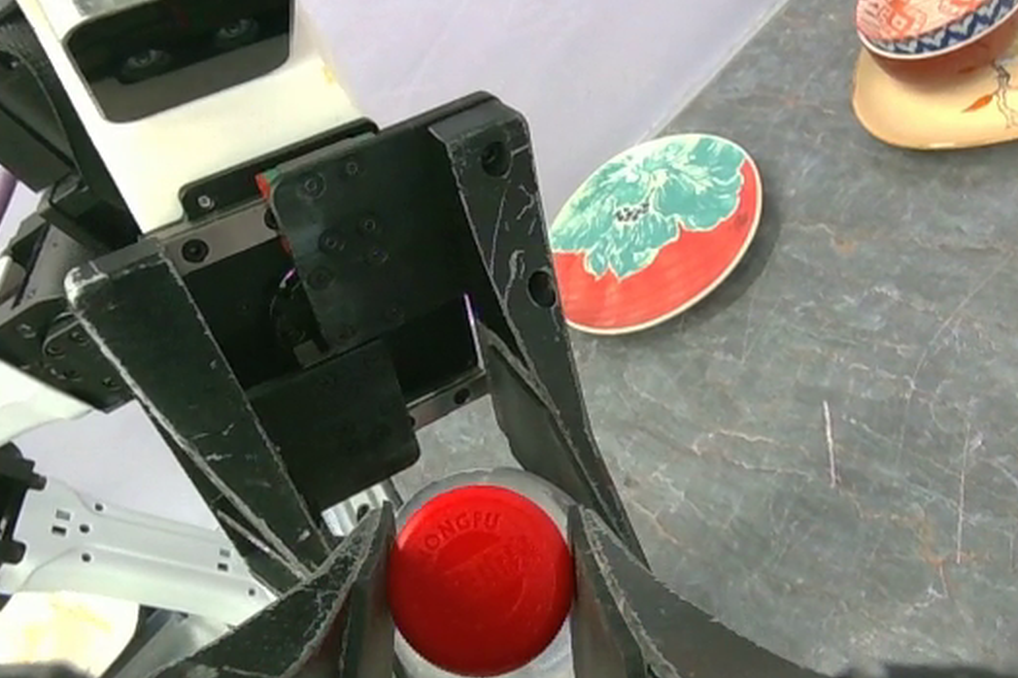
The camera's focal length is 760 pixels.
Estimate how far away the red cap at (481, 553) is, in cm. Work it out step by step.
Real size ~ 3.0 cm
Edges: (481, 486), (481, 675)
Size in pixels = 675 - 486 = 189 px
Depth = focal length * real size / size in pixels = 760 * 3.0 / 189 = 12.1 cm
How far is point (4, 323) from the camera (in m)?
0.269
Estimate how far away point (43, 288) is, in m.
0.267
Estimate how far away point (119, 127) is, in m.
0.164
